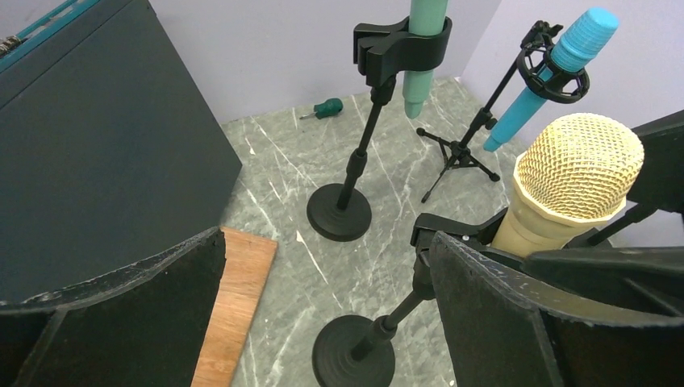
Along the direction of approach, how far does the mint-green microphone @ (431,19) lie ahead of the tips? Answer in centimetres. 25.2
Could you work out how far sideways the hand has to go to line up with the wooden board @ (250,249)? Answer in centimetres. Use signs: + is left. 12.7
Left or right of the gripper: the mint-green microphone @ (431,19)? right
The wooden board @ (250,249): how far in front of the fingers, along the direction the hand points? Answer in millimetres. 177
